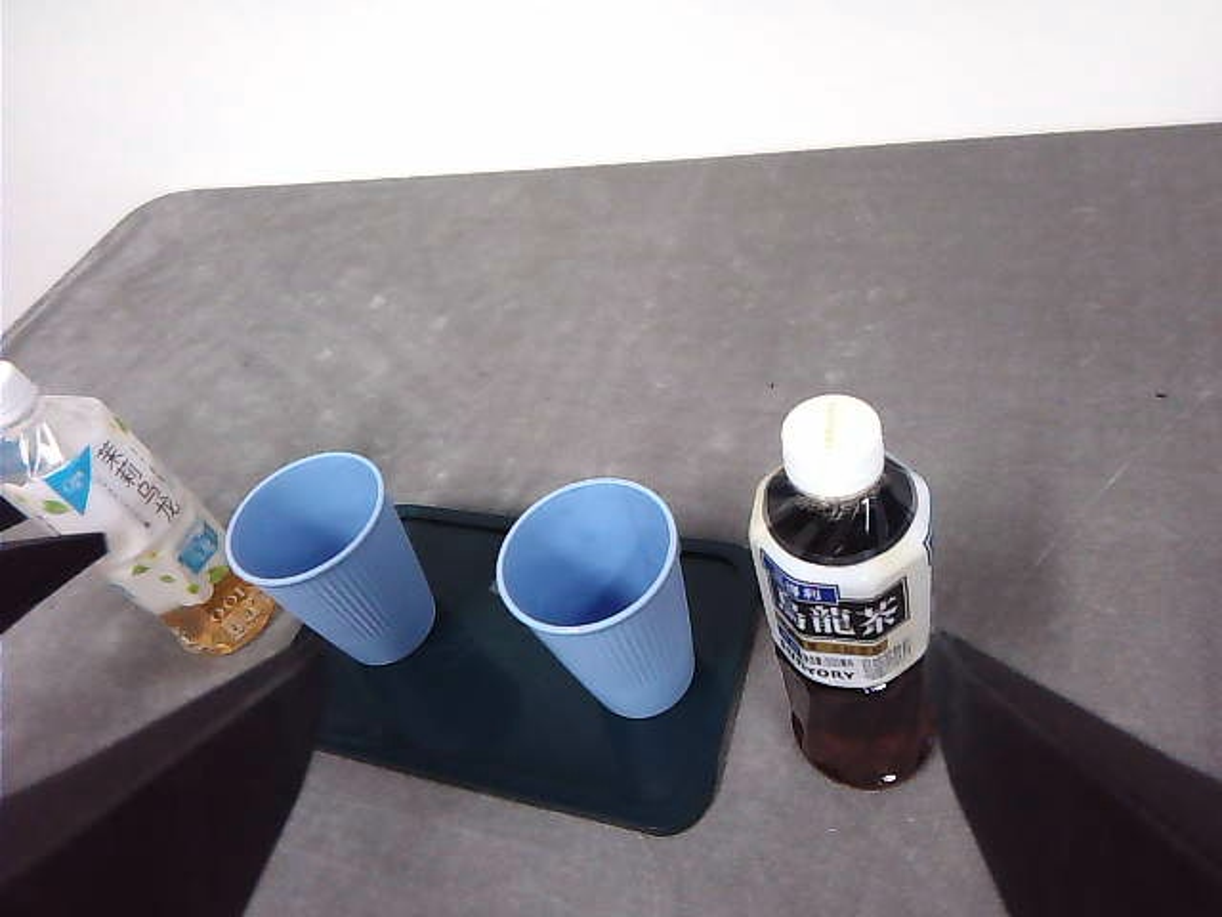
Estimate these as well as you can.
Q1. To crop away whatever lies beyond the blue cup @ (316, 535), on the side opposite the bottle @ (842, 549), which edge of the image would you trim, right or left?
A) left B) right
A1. A) left

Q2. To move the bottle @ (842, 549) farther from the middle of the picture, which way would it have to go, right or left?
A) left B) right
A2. B) right

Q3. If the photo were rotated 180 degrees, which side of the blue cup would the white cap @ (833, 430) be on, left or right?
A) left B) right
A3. A) left

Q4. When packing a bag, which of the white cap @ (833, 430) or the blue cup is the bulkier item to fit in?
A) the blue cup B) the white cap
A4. A) the blue cup

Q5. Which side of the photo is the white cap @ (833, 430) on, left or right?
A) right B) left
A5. A) right

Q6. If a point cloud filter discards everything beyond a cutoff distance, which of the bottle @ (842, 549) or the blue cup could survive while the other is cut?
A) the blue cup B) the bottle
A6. B) the bottle

